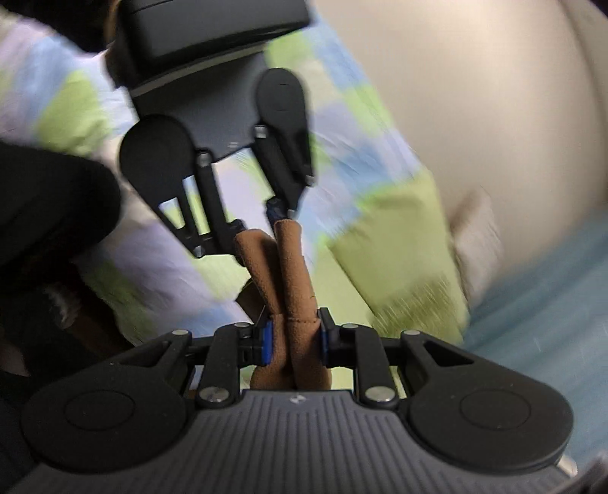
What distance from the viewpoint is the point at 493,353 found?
1.17 metres

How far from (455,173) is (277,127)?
131.4 cm

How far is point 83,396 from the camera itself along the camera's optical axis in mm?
45

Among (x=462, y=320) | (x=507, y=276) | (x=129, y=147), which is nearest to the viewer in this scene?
(x=129, y=147)

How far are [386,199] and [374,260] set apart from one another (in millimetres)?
246

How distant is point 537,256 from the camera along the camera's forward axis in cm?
130.9

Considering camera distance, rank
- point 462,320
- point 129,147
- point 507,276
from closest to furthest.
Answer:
point 129,147, point 462,320, point 507,276

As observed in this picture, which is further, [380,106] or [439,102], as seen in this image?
[439,102]

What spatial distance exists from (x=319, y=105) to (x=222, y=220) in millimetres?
792

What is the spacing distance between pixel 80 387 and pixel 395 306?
1169 millimetres

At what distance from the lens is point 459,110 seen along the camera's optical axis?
1024mm

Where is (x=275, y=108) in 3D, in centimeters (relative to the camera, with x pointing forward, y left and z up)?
(13.8, 1.2, 7.4)

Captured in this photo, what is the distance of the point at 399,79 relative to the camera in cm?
100.1

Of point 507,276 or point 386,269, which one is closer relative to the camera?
point 386,269

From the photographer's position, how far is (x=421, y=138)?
1.12 m

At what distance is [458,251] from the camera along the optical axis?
1.08m

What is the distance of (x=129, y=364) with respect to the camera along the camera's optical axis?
6.8 centimetres

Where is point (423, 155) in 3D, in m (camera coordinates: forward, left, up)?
(1.156, -0.570, 0.419)

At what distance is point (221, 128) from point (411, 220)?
94.7cm

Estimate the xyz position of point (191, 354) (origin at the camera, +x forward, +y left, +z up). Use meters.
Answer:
(0.082, 0.035, -0.035)

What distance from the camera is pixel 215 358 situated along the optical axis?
74 millimetres

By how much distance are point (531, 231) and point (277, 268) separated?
1767mm
